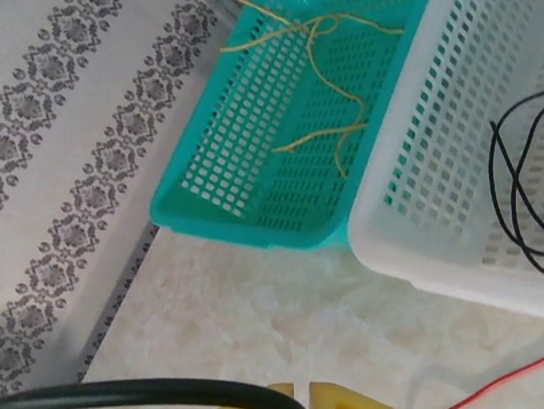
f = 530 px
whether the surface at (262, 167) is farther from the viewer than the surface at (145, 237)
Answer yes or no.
no

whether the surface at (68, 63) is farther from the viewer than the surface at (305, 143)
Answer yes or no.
yes

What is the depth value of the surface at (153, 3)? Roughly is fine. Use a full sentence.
In camera coordinates, the surface at (153, 3) has a depth of 76 centimetres.

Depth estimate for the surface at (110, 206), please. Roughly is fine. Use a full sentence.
From the viewpoint of this photo, the surface at (110, 206) is 76 centimetres away.

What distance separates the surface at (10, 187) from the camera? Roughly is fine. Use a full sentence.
Measured from the camera, the surface at (10, 187) is 67 centimetres away.

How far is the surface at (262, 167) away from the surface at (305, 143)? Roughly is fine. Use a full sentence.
The surface at (262, 167) and the surface at (305, 143) are 6 centimetres apart.

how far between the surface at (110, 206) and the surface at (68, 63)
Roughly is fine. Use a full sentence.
The distance of the surface at (110, 206) from the surface at (68, 63) is about 20 centimetres.

